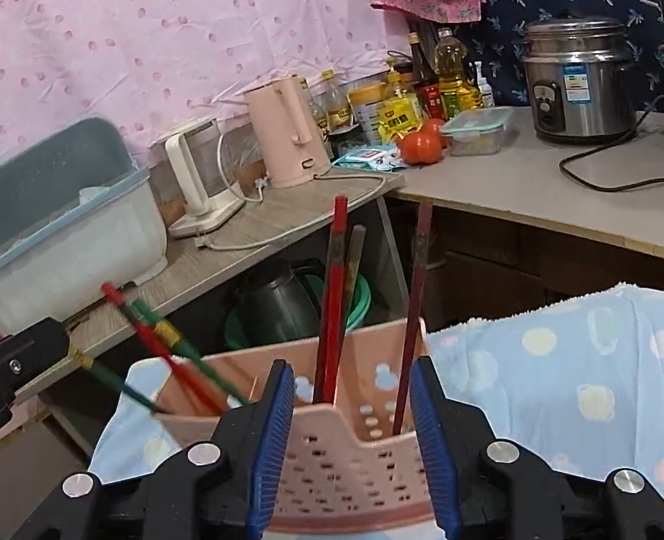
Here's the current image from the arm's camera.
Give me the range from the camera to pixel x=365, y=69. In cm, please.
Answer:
116.1
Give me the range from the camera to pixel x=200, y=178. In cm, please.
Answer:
84.0
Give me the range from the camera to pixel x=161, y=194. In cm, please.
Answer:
92.0
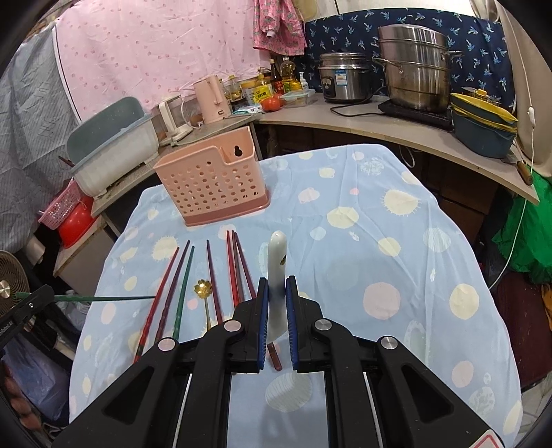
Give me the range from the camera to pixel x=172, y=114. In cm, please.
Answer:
79.2
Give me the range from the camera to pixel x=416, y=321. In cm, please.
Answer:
18.6
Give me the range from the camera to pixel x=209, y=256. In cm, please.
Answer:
34.0
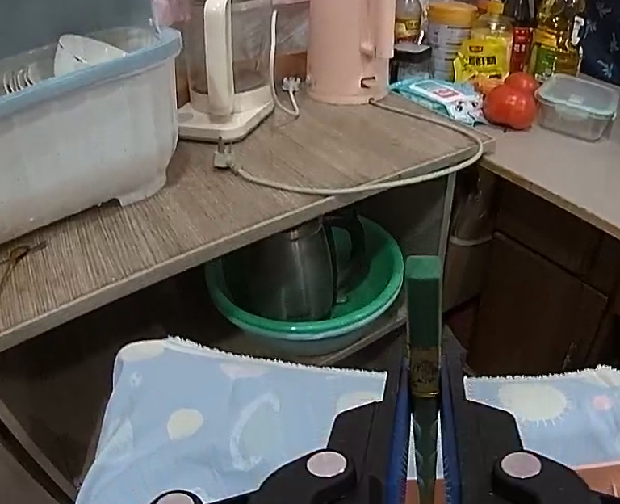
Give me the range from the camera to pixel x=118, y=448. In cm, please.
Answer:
37.1
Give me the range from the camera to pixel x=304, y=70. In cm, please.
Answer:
89.6
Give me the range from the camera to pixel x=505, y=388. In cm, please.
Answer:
40.8
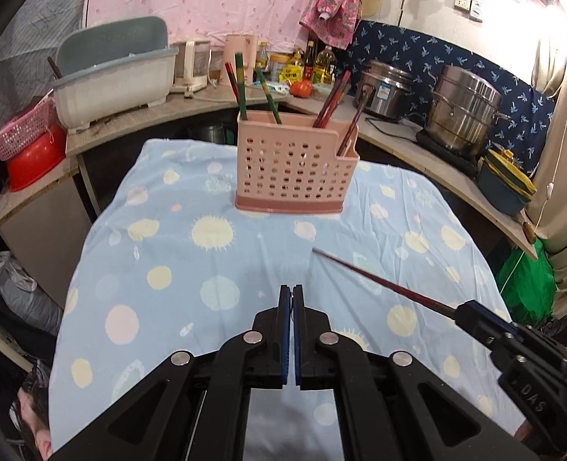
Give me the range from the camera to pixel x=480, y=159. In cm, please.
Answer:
65.7
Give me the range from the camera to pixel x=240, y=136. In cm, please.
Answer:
29.7
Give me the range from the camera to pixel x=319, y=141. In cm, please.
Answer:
30.3
